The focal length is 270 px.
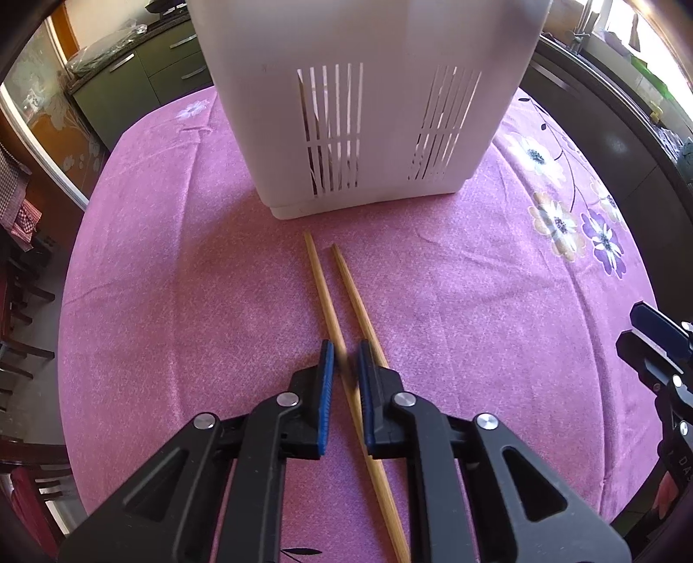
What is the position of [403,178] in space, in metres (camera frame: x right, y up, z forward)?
(0.033, 0.059, 0.139)

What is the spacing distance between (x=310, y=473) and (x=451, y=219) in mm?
167

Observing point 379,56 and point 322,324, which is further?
point 322,324

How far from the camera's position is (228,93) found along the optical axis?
7.1cm

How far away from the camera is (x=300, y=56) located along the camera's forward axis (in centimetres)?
6.3

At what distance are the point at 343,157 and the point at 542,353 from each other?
158mm

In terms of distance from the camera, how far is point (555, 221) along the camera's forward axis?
0.160 metres

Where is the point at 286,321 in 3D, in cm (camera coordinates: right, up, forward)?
(-3.0, -1.9, 13.4)

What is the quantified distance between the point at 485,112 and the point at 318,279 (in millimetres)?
124

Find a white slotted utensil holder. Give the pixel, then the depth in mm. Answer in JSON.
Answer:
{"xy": [368, 113], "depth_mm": 94}

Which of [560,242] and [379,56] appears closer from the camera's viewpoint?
[379,56]

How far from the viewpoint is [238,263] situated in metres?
0.147

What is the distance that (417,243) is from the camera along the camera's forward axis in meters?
0.151

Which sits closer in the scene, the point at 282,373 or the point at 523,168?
the point at 282,373

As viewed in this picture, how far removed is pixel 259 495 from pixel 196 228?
0.536ft

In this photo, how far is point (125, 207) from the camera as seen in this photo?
0.171 metres

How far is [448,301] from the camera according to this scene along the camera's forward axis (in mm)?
137

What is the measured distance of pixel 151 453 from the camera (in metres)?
0.103
